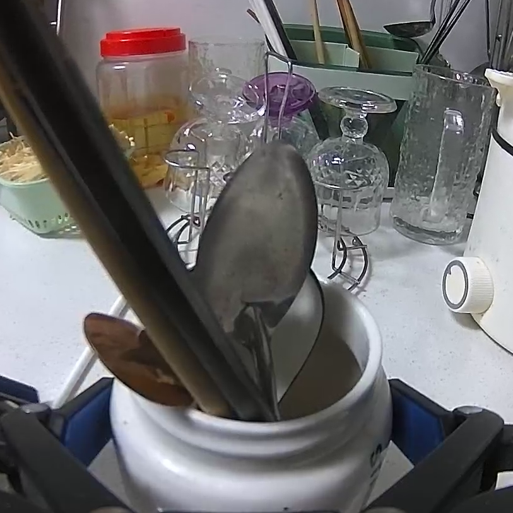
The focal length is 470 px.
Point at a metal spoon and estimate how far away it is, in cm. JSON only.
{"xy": [257, 243], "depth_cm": 9.8}
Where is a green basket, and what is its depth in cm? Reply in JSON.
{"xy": [33, 202], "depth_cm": 36.0}
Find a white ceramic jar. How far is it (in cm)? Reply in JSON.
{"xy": [180, 459], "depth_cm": 9.4}
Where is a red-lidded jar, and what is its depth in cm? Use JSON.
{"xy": [145, 63], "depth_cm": 42.5}
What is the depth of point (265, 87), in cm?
34.7
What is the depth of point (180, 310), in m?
0.07
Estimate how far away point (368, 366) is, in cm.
10.5
